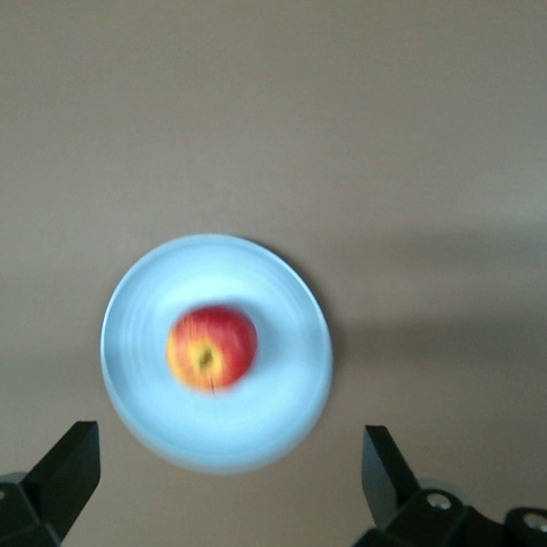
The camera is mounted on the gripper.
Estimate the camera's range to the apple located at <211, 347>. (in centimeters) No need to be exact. 34 centimeters
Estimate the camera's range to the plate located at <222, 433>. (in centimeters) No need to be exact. 40 centimeters
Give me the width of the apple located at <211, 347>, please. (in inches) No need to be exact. 3 inches
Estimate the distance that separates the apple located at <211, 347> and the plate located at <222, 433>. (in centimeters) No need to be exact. 10 centimeters
